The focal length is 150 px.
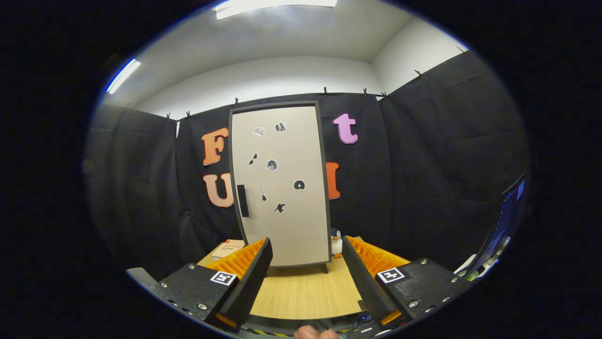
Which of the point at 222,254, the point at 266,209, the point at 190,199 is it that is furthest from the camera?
the point at 190,199

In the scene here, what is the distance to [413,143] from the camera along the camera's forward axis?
2.983 ft

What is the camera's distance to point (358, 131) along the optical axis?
1.125 meters

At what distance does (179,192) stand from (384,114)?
76.12 inches

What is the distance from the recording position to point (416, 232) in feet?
2.912

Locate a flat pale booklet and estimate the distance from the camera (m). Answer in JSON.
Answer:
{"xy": [228, 248], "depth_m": 0.731}

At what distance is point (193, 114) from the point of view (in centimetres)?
108.5

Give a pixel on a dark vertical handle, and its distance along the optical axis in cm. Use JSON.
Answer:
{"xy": [242, 200], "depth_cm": 46.9}

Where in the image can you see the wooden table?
(305, 292)

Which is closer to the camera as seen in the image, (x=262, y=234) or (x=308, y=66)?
(x=262, y=234)

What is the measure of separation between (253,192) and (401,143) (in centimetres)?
112.9

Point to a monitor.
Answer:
[503,226]

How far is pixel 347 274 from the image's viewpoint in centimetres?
57.6

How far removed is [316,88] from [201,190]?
143.1 centimetres

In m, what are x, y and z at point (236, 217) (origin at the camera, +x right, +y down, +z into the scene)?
(-0.543, 0.373, 1.081)

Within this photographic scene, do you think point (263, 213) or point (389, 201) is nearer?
point (263, 213)

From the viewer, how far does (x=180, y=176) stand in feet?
3.309

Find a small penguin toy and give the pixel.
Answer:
[336,244]

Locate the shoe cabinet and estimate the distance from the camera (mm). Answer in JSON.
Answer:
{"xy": [280, 183], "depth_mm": 486}

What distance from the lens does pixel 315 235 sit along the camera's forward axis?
50.3cm

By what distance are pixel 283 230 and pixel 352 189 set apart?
0.790 metres

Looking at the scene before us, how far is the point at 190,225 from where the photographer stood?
0.987 meters

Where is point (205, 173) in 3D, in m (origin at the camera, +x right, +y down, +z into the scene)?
(-0.811, -0.016, 1.064)
